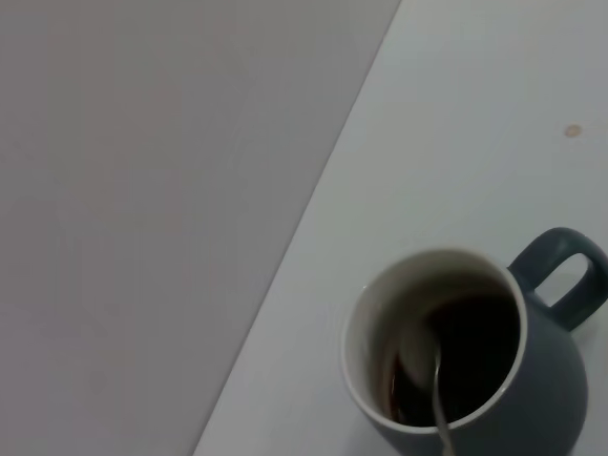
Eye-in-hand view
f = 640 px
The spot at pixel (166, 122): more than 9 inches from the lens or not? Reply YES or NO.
YES
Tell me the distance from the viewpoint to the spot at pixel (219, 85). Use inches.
14.9 inches
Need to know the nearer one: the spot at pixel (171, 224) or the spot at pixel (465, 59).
the spot at pixel (171, 224)
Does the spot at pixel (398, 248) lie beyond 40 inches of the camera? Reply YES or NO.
NO
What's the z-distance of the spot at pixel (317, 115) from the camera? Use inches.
18.0 inches
